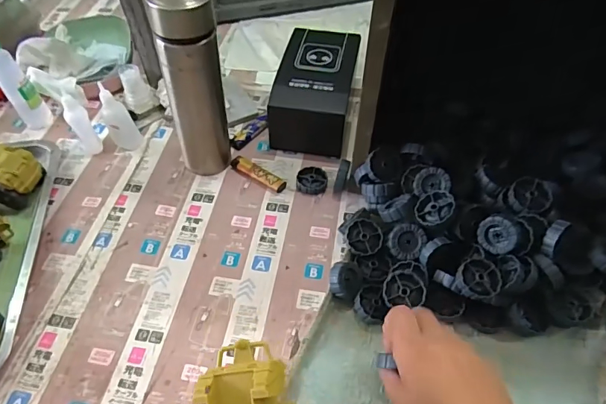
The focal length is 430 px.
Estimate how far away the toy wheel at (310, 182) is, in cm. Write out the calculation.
Edge pixels: (296, 180), (328, 180)
Actual size ≈ 4.0 cm
Size in the image = 328 - 296 = 32 px
Distance from the camera = focal length × actual size / size in the image = 430 × 4.0 / 32 = 53.8 cm
